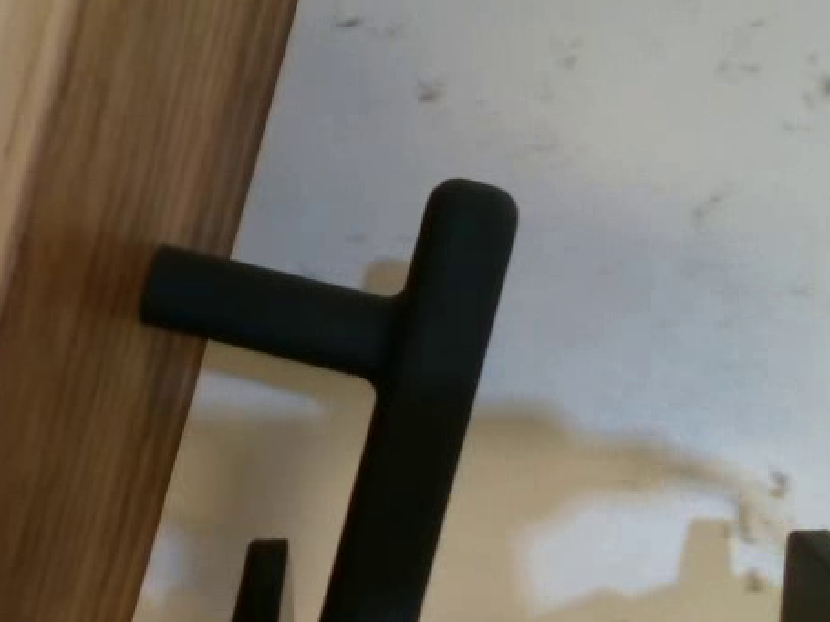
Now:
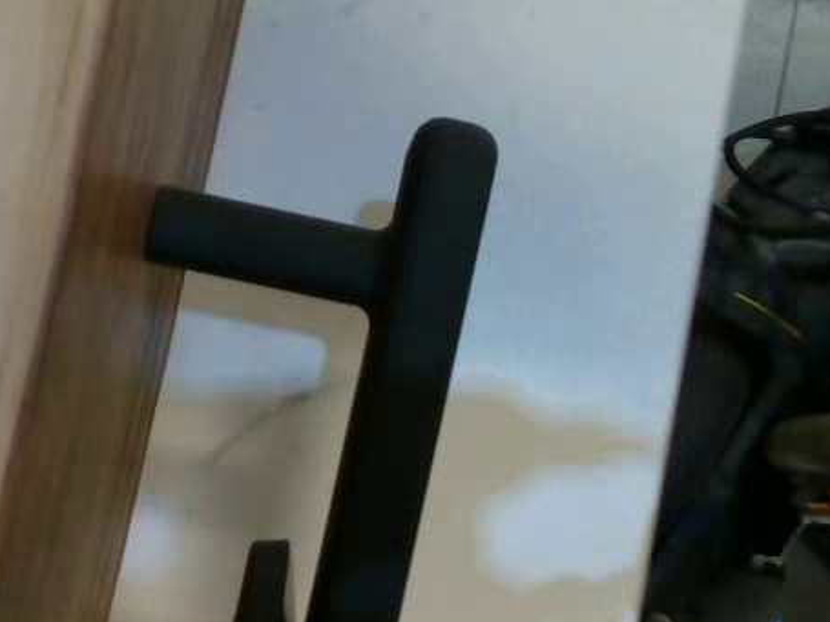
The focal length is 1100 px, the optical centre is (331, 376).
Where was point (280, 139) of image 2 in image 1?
out of view
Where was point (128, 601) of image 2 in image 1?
out of view
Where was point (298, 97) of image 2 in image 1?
out of view
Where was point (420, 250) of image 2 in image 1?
moved
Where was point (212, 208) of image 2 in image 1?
moved
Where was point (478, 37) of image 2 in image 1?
out of view
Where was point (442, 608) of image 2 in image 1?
out of view
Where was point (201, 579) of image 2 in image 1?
out of view
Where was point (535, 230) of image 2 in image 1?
out of view
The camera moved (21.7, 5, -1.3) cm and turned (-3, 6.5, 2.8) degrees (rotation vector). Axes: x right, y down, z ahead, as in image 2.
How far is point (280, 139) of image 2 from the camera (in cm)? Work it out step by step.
Match in image 1: out of view, so can't triangulate
Estimated depth: about 25.6 cm
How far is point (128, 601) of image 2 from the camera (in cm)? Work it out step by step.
Match in image 1: out of view, so can't triangulate
Estimated depth: about 25.2 cm
